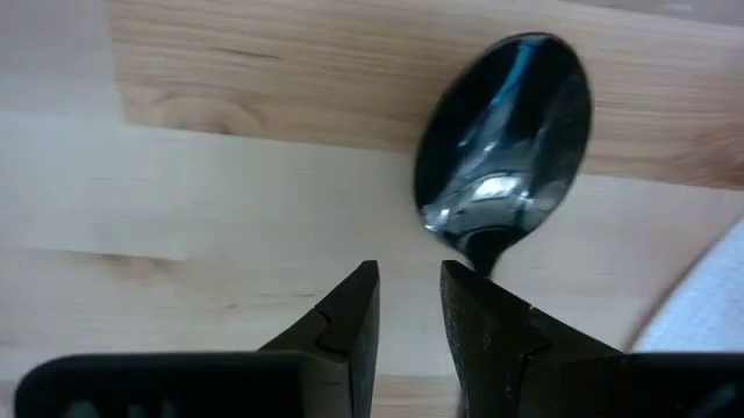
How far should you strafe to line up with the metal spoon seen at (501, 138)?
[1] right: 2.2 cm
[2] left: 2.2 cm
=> 1
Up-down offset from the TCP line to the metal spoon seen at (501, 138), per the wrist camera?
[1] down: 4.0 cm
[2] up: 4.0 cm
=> 2
